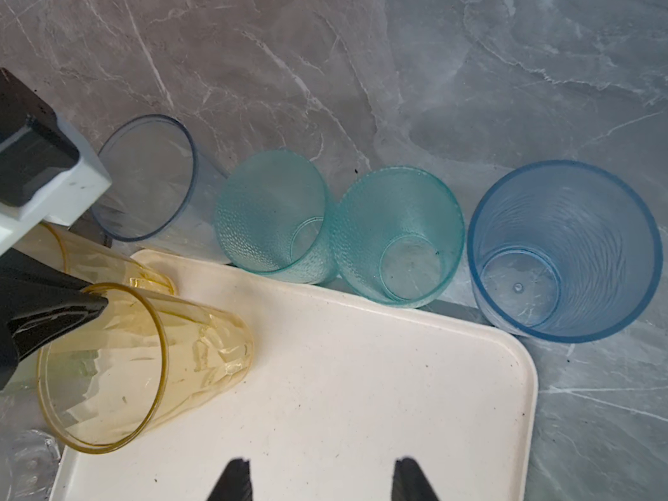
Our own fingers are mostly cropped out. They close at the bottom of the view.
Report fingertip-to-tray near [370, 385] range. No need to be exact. My estimate: 10 inches.
